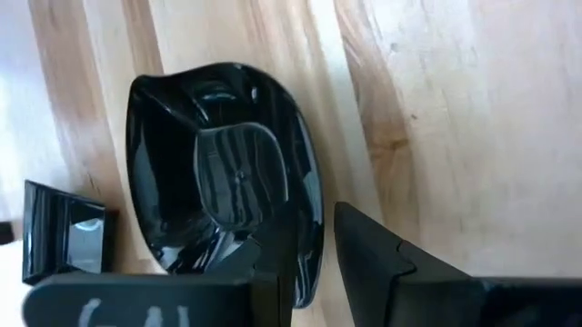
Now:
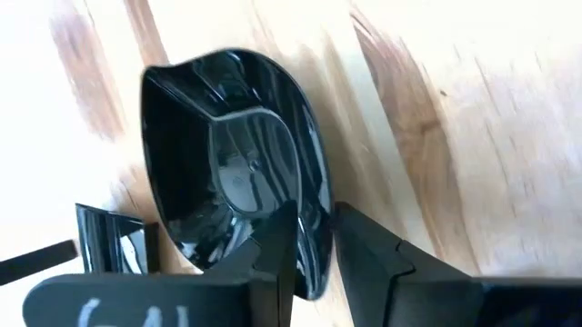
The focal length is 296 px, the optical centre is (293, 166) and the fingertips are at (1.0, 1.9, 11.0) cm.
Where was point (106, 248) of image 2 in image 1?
[53, 234]
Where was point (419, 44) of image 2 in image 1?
[399, 72]
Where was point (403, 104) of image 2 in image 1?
[379, 123]
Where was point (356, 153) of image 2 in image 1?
[332, 162]
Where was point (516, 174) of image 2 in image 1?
[466, 194]
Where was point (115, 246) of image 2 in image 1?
[63, 232]
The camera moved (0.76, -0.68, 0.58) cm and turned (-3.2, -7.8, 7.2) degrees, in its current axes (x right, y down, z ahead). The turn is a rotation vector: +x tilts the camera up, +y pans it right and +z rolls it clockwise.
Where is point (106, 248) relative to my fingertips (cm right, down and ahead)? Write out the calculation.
Match in image 1: (53, 234)
Lens distortion: small
Without the rotation = (53, 234) rotated by (3.2, 7.8, -7.2) degrees = (124, 236)
Shift in x = 124 - 106 = 18 px
Pixels from centre = 124 - 293 = -169 px
Depth = (focal length × move right - pixels from centre × move ahead) / shift = (296 × 0.76 - (-169) × 0.58) / 18 = (224.96 - (-98.02)) / 18 = 322.98 / 18 = 17.9 cm
Right of the camera ≈ -11.4 cm
Down from the camera ≈ 5.1 cm
Offset = (right, down, depth) - fingertips = (-11.4, 5.1, 17.9) - (1.0, 1.9, 11.0) = (-12.4, 3.2, 6.9) cm
Would the fingertips close on that exact spot? no
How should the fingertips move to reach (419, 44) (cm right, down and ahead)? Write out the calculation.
Match in image 1: (399, 72)
Lens distortion: small
Without the rotation = (399, 72) rotated by (3.2, 7.8, -7.2) degrees = (435, 31)
Shift in x = 435 - 419 = 16 px
Pixels from centre = 435 - 293 = 142 px
Depth = (focal length × move right - pixels from centre × move ahead) / shift = (296 × 0.76 - 142 × 0.58) / 16 = (224.96 - 82.36) / 16 = 142.6 / 16 = 8.9 cm
Right of the camera = (x - centre x) × depth / focal length = (419 - 293) × 8.9 / 296 = 3.8 cm
Down from the camera = (y - centre y) × depth / focal length = (44 - 166) × 8.9 / 296 = -3.7 cm
Offset = (right, down, depth) - fingertips = (3.8, -3.7, 8.9) - (1.0, 1.9, 11.0) = (2.8, -5.6, -2.1) cm
Would the fingertips close on that exact spot? no
